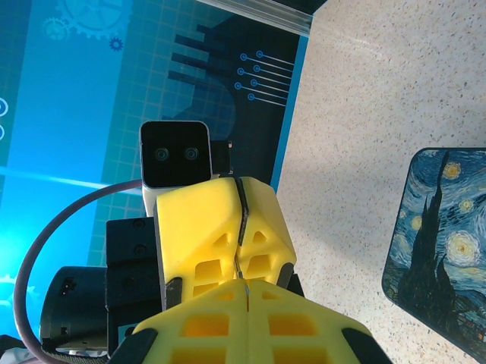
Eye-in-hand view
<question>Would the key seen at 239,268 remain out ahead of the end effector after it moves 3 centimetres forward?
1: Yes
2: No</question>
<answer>2</answer>
